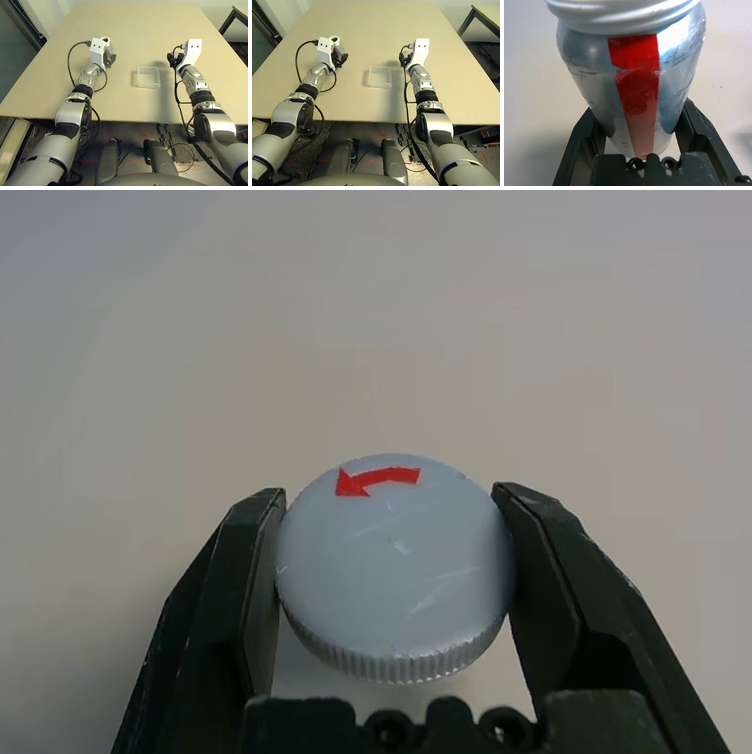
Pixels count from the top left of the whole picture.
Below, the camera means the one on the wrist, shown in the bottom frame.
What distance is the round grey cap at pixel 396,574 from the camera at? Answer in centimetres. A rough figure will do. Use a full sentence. The depth at the round grey cap at pixel 396,574 is 10 cm.
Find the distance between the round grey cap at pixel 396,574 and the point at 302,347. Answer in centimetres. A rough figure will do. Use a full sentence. The real-world distance between the round grey cap at pixel 396,574 and the point at 302,347 is approximately 16 cm.
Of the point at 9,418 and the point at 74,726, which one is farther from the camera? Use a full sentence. When the point at 74,726 and the point at 9,418 are compared by camera distance, the farther is the point at 9,418.
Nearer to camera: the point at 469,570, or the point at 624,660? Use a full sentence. Between the point at 624,660 and the point at 469,570, the nearer to the camera turns out to be the point at 624,660.
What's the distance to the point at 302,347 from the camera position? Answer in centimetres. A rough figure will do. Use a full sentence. From the viewpoint of this photo, the point at 302,347 is 24 cm away.
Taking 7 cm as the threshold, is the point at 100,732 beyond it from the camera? yes
